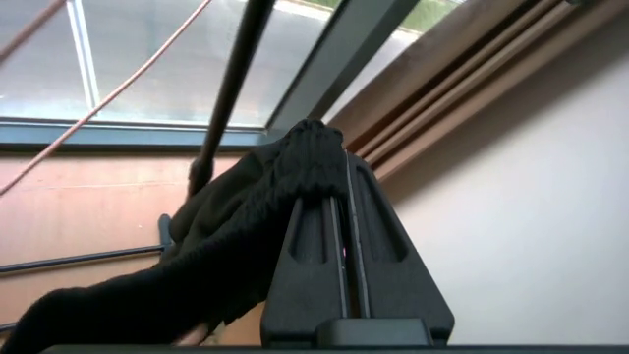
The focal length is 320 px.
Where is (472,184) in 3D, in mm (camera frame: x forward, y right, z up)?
(1131, 568, -23)

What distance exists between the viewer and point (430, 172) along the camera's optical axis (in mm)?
1277

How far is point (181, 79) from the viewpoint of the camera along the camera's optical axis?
113.8 cm

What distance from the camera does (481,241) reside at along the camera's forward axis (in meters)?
1.121

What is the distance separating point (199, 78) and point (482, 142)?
102.3 cm

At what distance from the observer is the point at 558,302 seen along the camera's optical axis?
905 millimetres

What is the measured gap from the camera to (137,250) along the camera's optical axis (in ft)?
3.557

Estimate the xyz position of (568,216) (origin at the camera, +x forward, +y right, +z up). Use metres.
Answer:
(0.882, 0.716, -0.109)

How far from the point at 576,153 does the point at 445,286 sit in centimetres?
66.9

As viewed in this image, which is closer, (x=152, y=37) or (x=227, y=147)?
(x=152, y=37)

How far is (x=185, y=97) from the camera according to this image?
4.031ft

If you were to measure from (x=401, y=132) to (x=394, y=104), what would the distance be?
10.1 cm

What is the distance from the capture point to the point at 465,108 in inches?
38.71

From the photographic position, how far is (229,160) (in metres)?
1.424

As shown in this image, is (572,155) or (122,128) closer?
(572,155)

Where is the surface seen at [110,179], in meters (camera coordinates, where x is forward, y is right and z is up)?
(1.148, -0.737, -0.006)

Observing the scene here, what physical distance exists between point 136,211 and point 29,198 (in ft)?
1.016

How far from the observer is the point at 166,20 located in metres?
0.907

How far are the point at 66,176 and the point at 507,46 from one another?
4.673 feet
